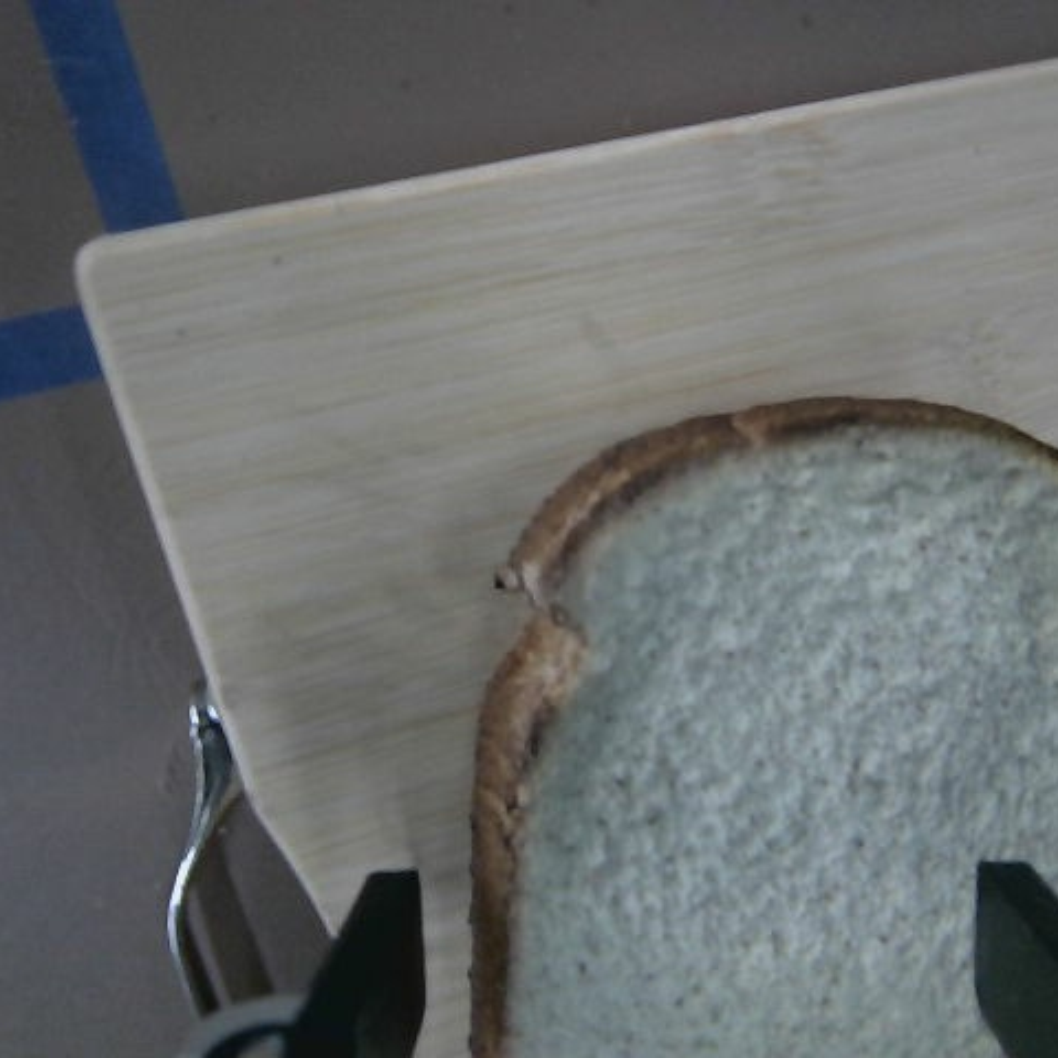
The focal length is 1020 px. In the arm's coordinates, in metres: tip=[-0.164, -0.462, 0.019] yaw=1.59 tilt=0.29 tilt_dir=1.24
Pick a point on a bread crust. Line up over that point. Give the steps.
Bread crust: pixel (532, 684)
Spot straight below the gripper: (694, 905)
Offset right in the picture ≈ -0.025 m
Offset up in the picture ≈ 0.039 m
Picture right, in the arm's axes = (cos(yaw), sin(yaw)) = (cos(1.59), sin(1.59)) = (-0.019, 1.000)
Picture up, in the arm's axes = (-sin(yaw), cos(yaw)) = (-1.000, -0.019)
Move = offset right × picture right + offset up × picture up = -0.025 × (-0.019, 1.000) + 0.039 × (-1.000, -0.019) = (-0.039, -0.026) m
Target = tip + move = (-0.164, -0.462) + (-0.039, -0.026) = (-0.203, -0.488) m
Length of the move = √((-0.039)² + (-0.026)²) = 0.047 m
Already lined up (within 0.02 m)? 0.047 ≥ 0.02, so no
